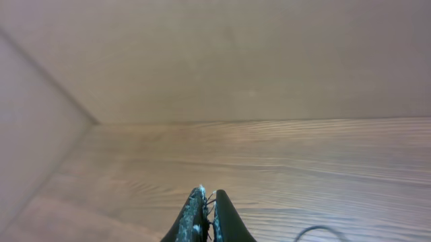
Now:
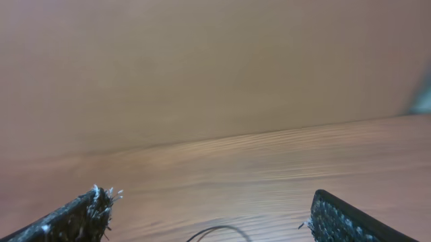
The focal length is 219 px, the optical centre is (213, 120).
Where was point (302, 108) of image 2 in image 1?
[428, 89]
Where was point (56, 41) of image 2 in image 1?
[144, 12]
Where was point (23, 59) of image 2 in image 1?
[121, 32]
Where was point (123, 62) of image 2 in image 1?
[203, 31]
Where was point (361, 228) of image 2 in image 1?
on the gripper
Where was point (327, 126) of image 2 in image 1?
out of view
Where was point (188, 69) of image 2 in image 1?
[271, 37]
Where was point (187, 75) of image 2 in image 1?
[270, 44]
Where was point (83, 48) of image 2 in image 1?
[167, 17]
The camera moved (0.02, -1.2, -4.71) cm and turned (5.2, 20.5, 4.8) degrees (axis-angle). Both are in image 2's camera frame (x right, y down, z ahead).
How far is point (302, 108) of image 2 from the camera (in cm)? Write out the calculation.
Same point in image 1: (428, 89)
Lens distortion: small
Corrected for the turn = (428, 89) rotated by (-5.2, -20.5, -4.8) degrees = (308, 103)
Shift in x = 308 - 302 = 6 px, too small to triangulate
Depth by eye: about 62.7 cm
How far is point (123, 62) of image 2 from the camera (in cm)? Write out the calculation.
Same point in image 1: (203, 31)
Lens distortion: small
Corrected for the turn = (203, 31) rotated by (-5.2, -20.5, -4.8) degrees = (114, 51)
Shift in y = 51 - 62 = -11 px
Pixels from centre = 51 - 120 = -69 px
Depth = (focal length * move down - pixels from centre * move ahead) / shift = (219 * (-1.2) - (-69) * (-4.71)) / (-11) = (-262.8 - 324.99) / (-11) = -587.79 / (-11) = 53.4 cm
